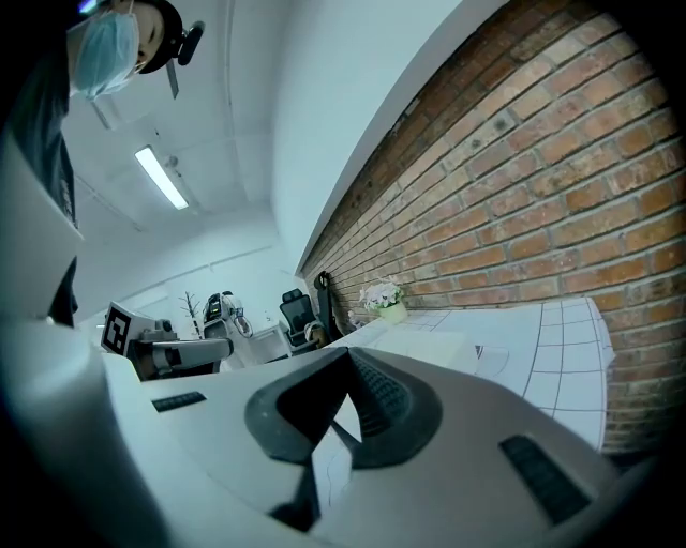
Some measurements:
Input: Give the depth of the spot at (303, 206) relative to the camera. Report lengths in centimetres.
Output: Close to 121.8 cm.
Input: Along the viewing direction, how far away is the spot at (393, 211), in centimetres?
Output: That's 64.5 cm.
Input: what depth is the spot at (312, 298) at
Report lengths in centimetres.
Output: The camera is 283.6 cm from the spot at (312, 298).
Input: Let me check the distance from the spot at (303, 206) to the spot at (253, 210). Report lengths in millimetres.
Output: Close to 2549 mm.
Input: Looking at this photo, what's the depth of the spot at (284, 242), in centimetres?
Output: About 276.1 cm from the camera.
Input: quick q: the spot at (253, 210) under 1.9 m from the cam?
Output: Nope
